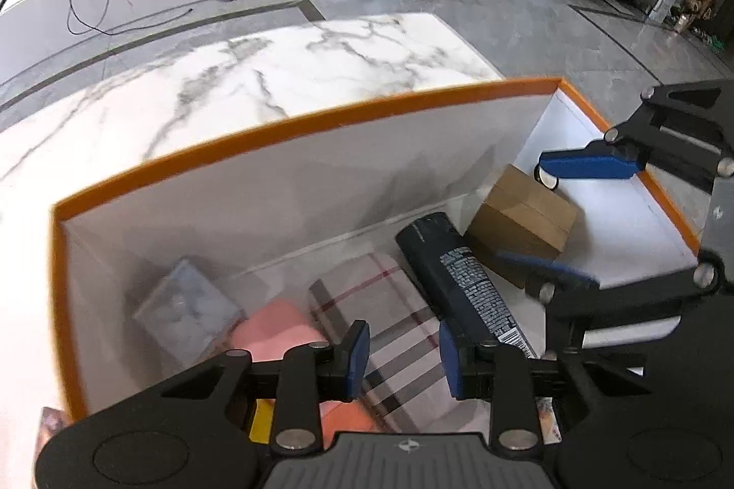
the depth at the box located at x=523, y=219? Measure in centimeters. Roughly 22.0 cm
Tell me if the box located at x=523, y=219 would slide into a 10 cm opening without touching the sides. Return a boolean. True
